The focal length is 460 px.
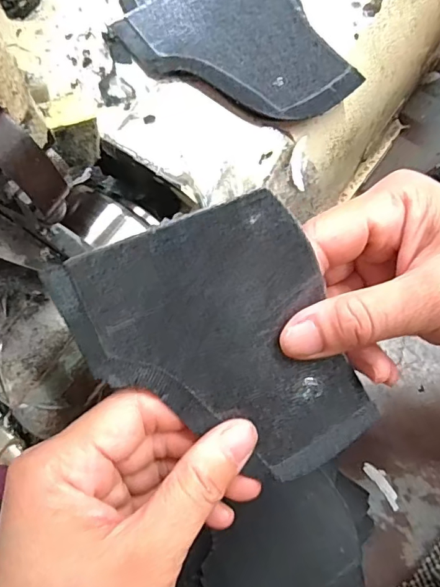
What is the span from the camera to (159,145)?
0.786ft

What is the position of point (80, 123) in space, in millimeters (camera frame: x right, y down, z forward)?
(-62, -75, 206)

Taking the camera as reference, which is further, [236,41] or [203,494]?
[236,41]

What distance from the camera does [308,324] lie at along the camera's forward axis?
6.67 inches

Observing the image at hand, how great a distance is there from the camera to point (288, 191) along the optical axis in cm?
24.5

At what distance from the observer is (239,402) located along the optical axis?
0.579 feet

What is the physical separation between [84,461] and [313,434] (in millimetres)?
88

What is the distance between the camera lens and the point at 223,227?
0.539 feet

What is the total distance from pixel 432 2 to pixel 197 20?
0.157m

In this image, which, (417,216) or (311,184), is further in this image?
(311,184)

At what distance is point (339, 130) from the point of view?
273mm

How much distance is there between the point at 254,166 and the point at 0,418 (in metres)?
0.172

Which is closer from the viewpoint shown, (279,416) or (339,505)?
(279,416)

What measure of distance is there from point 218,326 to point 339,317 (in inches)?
1.71

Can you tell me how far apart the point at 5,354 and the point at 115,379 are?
67 millimetres

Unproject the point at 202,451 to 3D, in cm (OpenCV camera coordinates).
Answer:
(-0.6, 5.6, 16.2)

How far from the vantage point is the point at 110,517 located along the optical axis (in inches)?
6.16

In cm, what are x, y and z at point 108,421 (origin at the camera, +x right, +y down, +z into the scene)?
(-4.0, 4.5, 16.3)

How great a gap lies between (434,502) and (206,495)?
0.761 feet

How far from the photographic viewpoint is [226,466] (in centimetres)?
16.3

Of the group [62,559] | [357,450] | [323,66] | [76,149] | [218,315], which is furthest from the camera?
[357,450]

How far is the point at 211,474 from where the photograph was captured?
0.520 ft

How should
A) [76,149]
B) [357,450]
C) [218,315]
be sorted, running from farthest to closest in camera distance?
1. [357,450]
2. [76,149]
3. [218,315]
